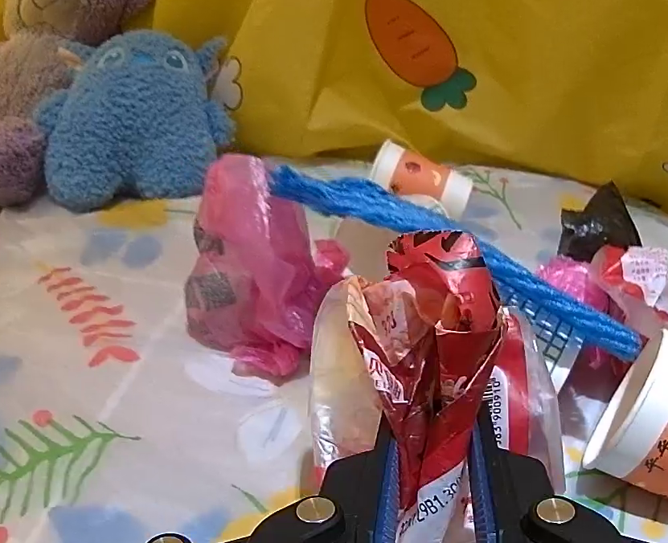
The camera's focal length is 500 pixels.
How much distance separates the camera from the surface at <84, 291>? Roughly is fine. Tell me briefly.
Estimated at 29 centimeters.
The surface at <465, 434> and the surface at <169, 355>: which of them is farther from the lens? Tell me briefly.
Probably the surface at <169, 355>.
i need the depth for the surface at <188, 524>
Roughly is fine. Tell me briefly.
Its depth is about 16 centimeters.
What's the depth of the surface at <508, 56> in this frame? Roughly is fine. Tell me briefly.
I'd say 49 centimeters.
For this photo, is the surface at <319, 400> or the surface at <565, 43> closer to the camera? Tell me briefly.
Should be the surface at <319, 400>.
